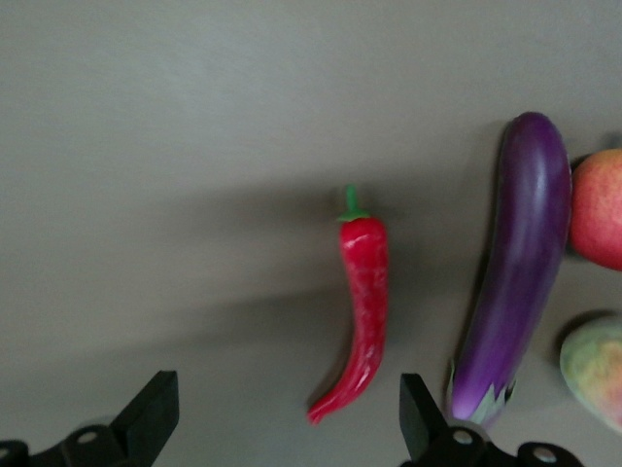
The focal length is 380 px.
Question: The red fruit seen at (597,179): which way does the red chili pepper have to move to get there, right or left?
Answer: right

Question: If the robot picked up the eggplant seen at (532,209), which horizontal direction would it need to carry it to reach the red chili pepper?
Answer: left

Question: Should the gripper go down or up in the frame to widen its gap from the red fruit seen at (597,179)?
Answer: down

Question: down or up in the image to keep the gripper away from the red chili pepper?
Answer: down

